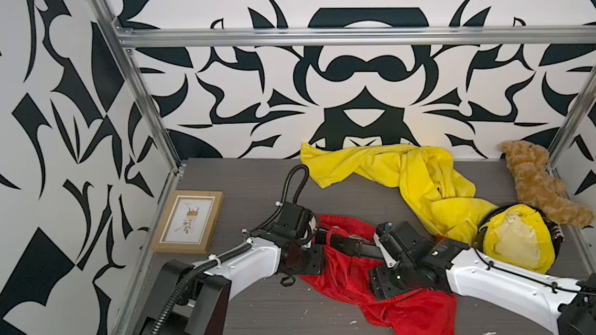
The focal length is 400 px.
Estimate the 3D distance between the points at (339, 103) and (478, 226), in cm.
50.2
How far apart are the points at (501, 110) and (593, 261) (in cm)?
48.2
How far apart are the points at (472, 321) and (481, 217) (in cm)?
27.7
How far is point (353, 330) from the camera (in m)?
0.901
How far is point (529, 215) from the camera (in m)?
1.047
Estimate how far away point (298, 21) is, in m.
0.931
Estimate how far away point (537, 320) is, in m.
0.515
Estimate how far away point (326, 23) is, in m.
0.940
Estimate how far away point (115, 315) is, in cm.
96.8
